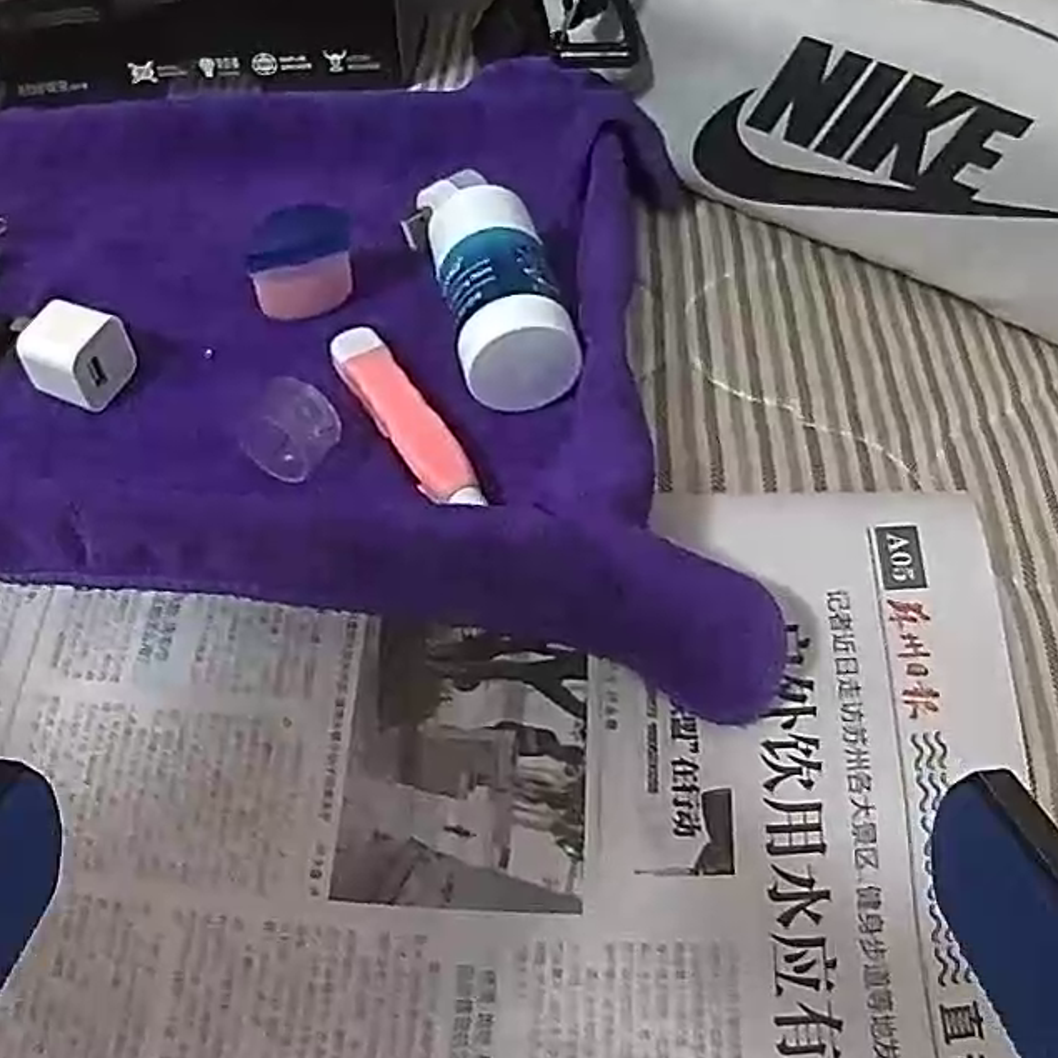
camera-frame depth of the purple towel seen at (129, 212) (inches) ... 15.5
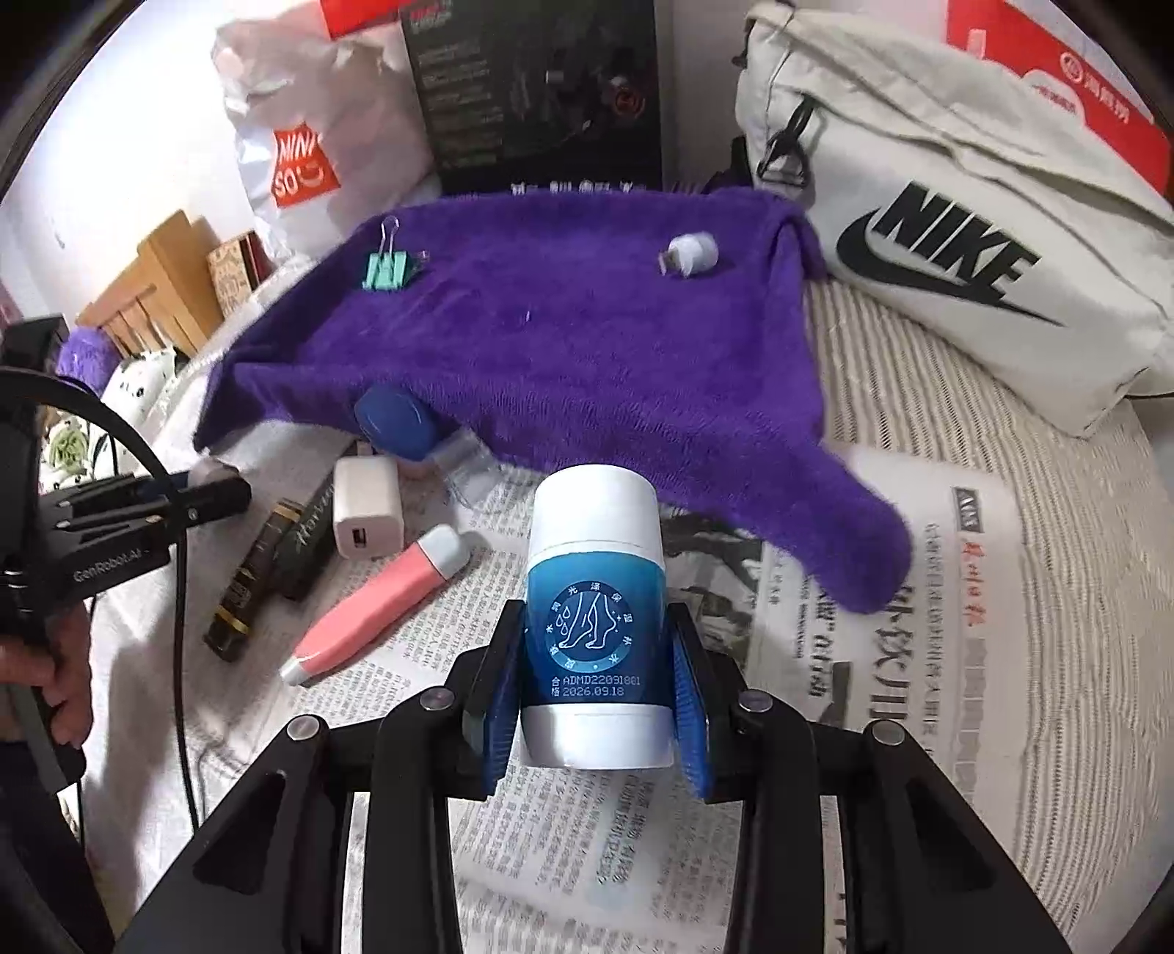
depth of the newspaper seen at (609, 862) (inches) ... 3.8
